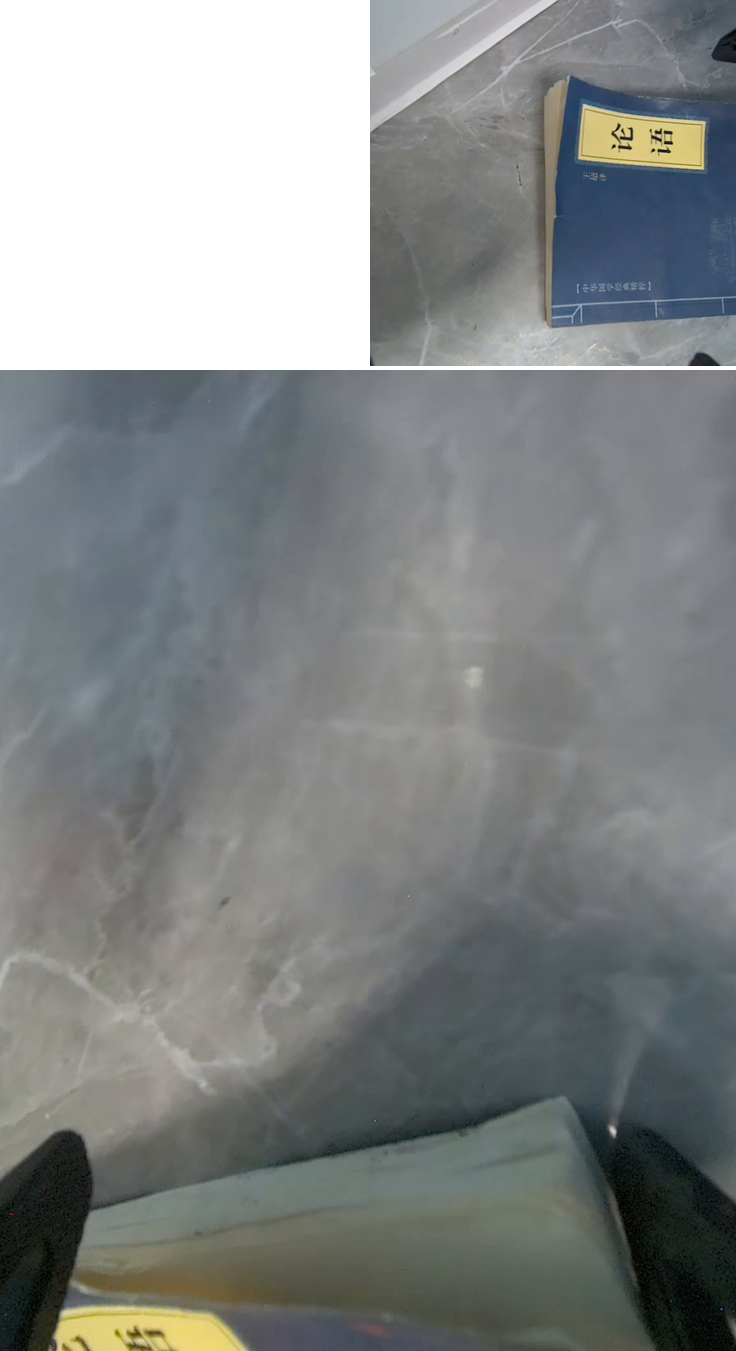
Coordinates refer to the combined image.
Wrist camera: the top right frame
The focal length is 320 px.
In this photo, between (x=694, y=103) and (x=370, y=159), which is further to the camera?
(x=694, y=103)

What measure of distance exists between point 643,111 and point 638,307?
0.370ft

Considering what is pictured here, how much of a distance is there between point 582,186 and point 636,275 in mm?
61

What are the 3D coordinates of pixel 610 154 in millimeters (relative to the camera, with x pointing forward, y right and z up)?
(197, 34, 16)

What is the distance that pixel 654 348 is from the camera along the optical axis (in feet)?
0.656

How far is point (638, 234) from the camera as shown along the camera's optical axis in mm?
199

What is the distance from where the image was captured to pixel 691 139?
0.215 metres

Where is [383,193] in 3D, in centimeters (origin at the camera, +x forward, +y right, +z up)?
(16.7, -9.1, -0.5)

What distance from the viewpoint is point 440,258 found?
6.69 inches

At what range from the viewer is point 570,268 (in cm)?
18.4

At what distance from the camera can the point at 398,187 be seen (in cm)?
17.0

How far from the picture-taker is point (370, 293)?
156 mm

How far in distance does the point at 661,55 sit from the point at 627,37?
0.029 metres

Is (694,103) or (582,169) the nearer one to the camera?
(582,169)

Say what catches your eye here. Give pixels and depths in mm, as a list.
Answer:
- navy yellow-labelled book (677, 217): 208 mm

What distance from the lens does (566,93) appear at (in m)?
0.189

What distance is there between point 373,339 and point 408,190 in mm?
73

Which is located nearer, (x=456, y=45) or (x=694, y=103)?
(x=456, y=45)
